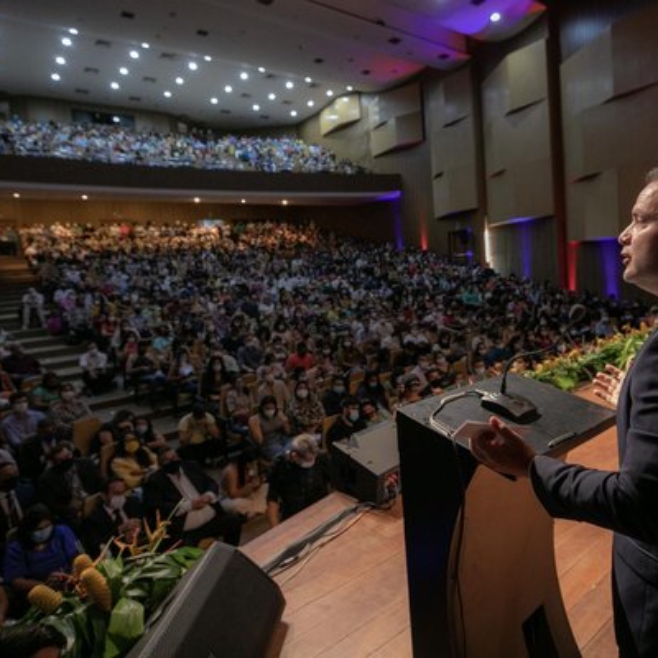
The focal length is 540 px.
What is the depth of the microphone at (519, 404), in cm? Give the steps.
Edge pixels: (582, 304), (502, 415)
Physical size across the view ≈ 26.8 cm
Size in pixels = sqrt((582 - 502)^2 + (415 - 304)^2) = 137 px
Depth = focal length * physical size / size in pixels = 540 * 26.8 / 137 = 105.6 cm
